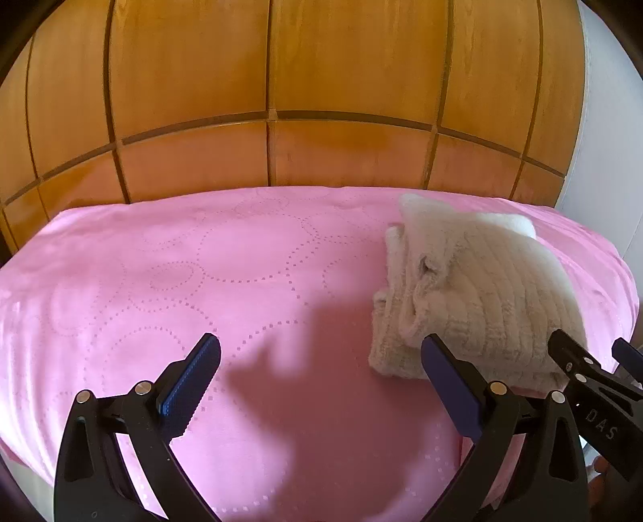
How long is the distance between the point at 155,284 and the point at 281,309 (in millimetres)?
169

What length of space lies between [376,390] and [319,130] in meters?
0.50

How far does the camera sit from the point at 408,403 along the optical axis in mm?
161

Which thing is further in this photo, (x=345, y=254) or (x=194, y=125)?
(x=194, y=125)

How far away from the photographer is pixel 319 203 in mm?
436

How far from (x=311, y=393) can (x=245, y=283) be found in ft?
0.44

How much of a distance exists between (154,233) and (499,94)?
2.845 feet

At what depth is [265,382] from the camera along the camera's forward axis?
175mm

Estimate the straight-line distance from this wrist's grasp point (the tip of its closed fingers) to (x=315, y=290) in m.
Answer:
0.12

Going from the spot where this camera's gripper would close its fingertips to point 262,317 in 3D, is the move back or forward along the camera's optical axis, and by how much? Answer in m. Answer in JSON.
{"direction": "forward", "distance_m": 0.089}

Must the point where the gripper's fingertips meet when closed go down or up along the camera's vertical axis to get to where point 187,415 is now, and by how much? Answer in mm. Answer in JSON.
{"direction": "down", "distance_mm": 22}

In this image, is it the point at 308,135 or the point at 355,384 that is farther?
the point at 308,135

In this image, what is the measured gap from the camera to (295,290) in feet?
0.81

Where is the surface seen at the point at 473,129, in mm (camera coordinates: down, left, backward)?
(-360, -408, -491)

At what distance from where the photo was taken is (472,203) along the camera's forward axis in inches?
21.52

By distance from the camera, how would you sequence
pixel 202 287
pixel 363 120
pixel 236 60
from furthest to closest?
pixel 363 120, pixel 236 60, pixel 202 287

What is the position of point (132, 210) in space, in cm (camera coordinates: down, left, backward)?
(-12.3, 42.4, -43.3)

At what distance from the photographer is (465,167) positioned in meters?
0.57

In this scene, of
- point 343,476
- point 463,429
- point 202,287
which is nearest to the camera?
point 463,429

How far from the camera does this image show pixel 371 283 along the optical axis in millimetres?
262

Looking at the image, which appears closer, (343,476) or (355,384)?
(343,476)

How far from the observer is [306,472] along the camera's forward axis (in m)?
0.12

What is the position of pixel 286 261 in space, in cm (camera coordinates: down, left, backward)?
(-0.4, 3.8, -28.3)

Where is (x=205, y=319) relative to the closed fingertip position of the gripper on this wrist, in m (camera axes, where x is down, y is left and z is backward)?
(0.017, 0.109, -0.085)

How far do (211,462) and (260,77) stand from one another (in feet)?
1.93

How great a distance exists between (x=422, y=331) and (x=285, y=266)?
17.4cm

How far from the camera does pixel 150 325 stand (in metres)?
0.21
